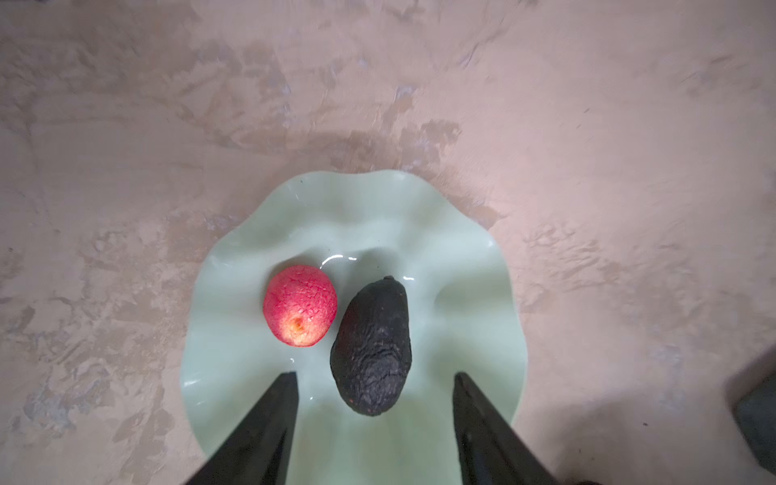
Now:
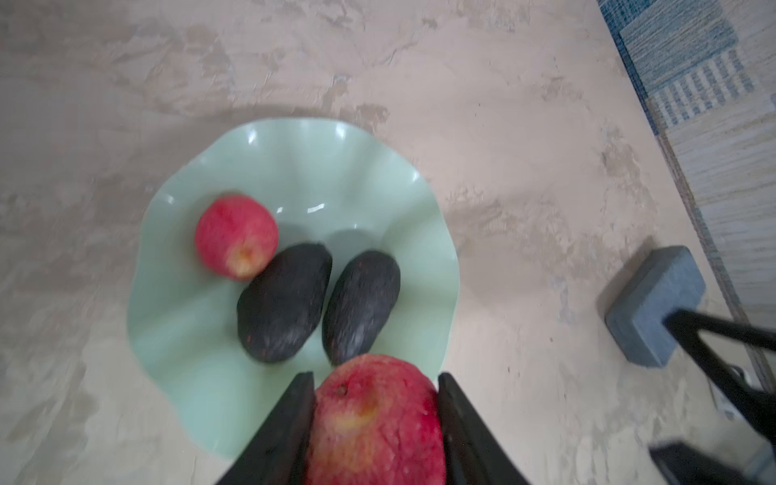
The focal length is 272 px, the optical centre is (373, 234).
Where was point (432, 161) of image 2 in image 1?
[510, 191]
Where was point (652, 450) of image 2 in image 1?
moved
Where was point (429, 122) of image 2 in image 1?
[512, 140]
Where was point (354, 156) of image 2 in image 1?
[412, 208]
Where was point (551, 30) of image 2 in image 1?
out of view
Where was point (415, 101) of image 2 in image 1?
[496, 112]
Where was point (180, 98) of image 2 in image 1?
[238, 129]
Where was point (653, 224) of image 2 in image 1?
out of view
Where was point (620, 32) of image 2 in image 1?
out of view
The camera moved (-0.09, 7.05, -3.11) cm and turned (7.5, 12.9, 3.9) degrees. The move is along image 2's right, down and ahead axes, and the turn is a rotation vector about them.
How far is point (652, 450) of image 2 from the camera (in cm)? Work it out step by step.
Same point in image 1: it moved, so can't triangulate
Depth ≈ 11.2 cm
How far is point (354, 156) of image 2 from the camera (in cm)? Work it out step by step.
Same point in image 1: (412, 208)
Lens distortion: small
With the camera's turn undone = (412, 208) rotated by (-7.5, -12.9, -3.9) degrees = (350, 243)
Disparity in y = 243 − 156 = 87 px
Pixels from centre = 243 − 234 = 9 px
Depth = (focal length × move down − pixels from centre × move ahead) ÷ disparity = (272 × 7.05 − 9 × (-3.11)) ÷ 87 = (1917.6 − (-27.99)) ÷ 87 = 1945.59 ÷ 87 = 22.4 cm
